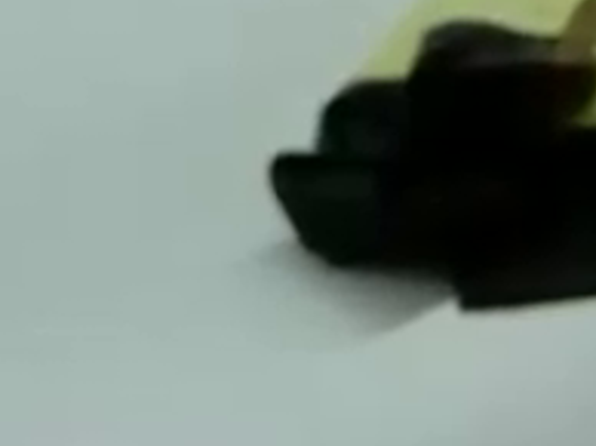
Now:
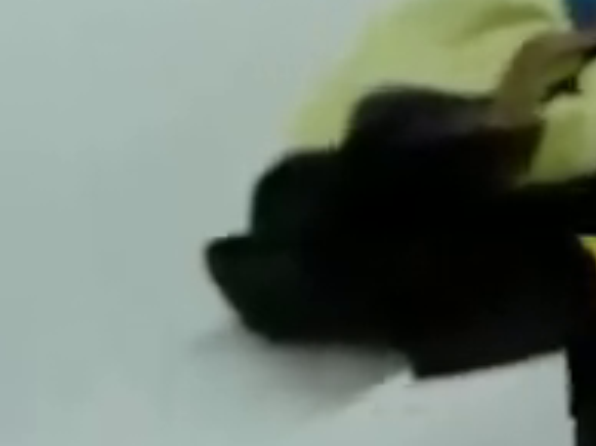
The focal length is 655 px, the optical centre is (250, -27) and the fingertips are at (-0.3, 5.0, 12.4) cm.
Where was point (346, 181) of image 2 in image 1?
[413, 109]
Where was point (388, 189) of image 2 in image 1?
[453, 119]
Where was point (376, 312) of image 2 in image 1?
[436, 239]
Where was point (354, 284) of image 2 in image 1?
[416, 207]
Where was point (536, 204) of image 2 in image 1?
[593, 144]
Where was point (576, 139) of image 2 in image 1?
out of view
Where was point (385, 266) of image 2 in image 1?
[446, 191]
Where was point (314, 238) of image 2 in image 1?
[380, 161]
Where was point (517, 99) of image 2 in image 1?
[581, 41]
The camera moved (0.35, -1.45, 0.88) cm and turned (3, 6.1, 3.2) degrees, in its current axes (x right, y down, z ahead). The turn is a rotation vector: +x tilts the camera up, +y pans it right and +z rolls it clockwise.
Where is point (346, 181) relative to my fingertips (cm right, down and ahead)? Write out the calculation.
Same point in image 1: (413, 109)
Lens distortion: too large to triangulate
Depth by eye ≈ 20.4 cm
Right of the camera ≈ 3.1 cm
Down from the camera ≈ 6.8 cm
From the fingertips = (right, down, depth) − fingertips = (3.1, 6.8, 20.4) − (-0.3, 5.0, 12.4) = (3.4, 1.8, 8.0) cm
Is that point where the fingertips would close? no
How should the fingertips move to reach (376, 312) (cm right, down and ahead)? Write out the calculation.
Same point in image 1: (436, 239)
Lens distortion: too large to triangulate
Depth by eye ≈ 19.3 cm
Right of the camera ≈ 4.2 cm
Down from the camera ≈ 11.2 cm
From the fingertips = (right, down, depth) − fingertips = (4.2, 11.2, 19.3) − (-0.3, 5.0, 12.4) = (4.5, 6.2, 6.9) cm
Is that point where the fingertips would close? no
